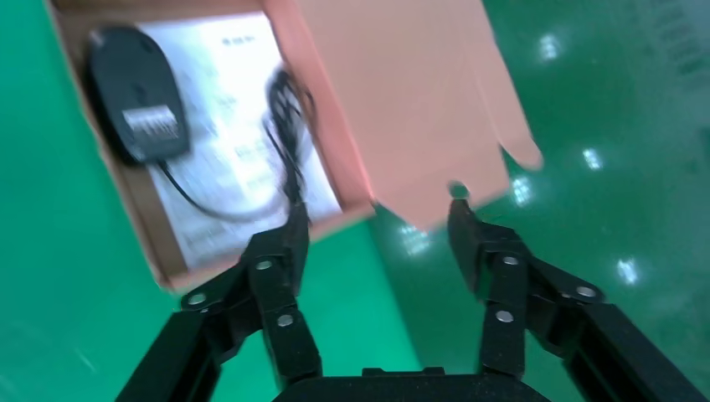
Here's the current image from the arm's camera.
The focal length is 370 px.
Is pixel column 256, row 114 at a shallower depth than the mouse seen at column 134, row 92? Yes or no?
no

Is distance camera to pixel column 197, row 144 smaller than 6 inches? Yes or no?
no

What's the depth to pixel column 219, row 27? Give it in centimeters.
34.4 centimeters

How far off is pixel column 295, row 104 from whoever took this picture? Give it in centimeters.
36.1 centimeters

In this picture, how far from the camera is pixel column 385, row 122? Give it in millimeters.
342 millimeters

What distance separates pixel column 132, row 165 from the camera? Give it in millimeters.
287 millimeters

